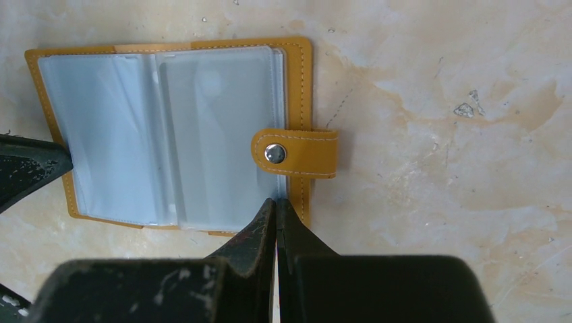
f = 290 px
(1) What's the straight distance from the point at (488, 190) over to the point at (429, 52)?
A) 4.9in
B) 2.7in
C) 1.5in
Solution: B
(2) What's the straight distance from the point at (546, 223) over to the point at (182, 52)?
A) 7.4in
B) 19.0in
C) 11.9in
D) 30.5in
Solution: A
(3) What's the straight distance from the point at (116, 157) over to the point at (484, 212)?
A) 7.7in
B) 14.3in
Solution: A
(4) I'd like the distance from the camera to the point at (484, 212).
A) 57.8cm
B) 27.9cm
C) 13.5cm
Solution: C
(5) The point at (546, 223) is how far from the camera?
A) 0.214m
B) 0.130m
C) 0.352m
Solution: B
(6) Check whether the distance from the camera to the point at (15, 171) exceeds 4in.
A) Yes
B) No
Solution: A
